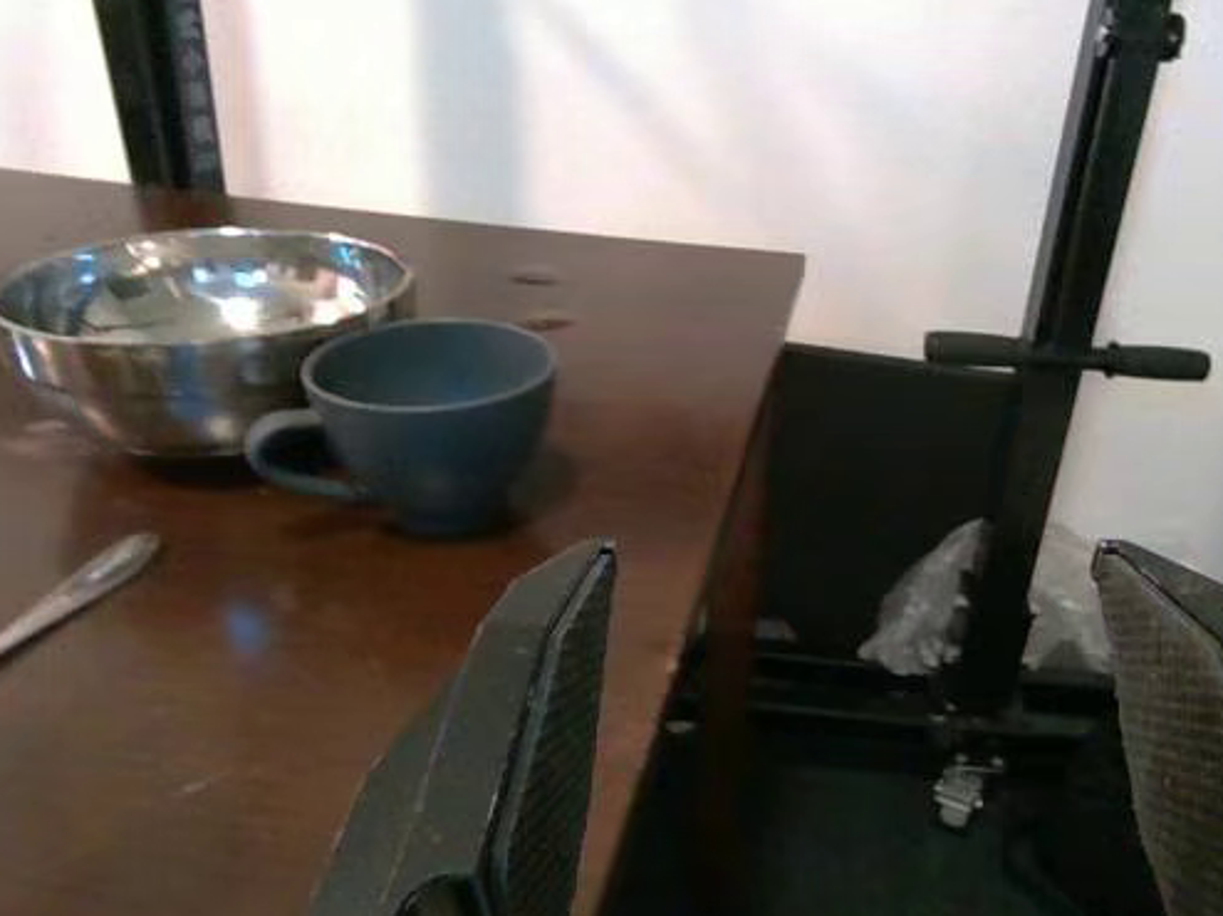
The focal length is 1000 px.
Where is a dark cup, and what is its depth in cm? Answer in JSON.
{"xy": [412, 441], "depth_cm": 36.2}
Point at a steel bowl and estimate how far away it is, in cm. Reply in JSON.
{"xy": [241, 300], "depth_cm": 49.9}
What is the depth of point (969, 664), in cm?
107.5
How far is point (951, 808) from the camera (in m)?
1.08
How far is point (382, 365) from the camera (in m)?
0.41
